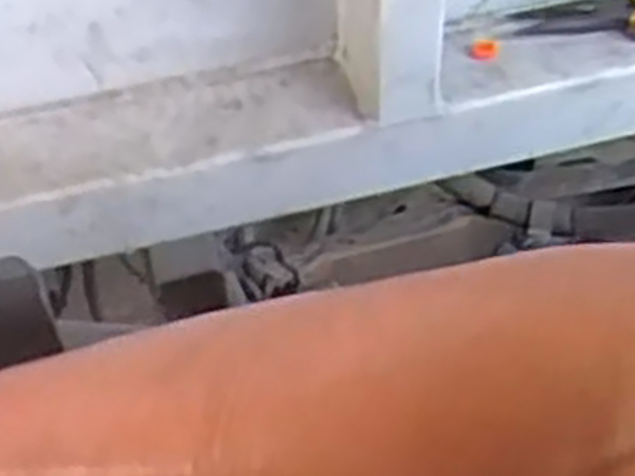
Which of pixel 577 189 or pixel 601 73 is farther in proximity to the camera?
pixel 577 189

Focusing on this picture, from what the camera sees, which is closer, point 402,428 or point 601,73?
point 402,428

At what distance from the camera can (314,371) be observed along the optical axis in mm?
283

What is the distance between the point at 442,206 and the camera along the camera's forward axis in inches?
44.72

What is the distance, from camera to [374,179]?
32.74 inches

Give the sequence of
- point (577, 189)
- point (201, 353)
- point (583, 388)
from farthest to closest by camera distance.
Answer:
point (577, 189) > point (201, 353) > point (583, 388)

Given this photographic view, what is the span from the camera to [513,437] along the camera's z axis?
27.0 cm

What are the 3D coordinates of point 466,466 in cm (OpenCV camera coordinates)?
(3.4, 5.2, 27.3)

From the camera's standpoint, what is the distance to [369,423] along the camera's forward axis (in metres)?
0.274

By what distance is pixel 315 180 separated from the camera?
81.8 centimetres

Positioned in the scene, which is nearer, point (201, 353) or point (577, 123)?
point (201, 353)

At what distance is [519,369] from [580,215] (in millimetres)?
856

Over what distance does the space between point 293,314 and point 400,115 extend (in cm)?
50.8

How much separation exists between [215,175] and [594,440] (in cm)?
54.4

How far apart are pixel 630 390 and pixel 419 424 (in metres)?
0.048

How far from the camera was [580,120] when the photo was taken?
84.3 cm

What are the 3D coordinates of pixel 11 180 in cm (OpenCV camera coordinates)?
(-19.1, -3.5, 77.3)

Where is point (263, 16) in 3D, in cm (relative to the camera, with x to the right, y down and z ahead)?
(-3.4, -14.1, 79.0)

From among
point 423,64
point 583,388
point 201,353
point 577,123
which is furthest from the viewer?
point 577,123

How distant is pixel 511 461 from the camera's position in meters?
0.273

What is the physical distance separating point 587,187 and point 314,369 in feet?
3.639

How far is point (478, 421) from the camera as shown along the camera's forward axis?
0.882 feet

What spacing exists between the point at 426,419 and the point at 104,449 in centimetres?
8.5
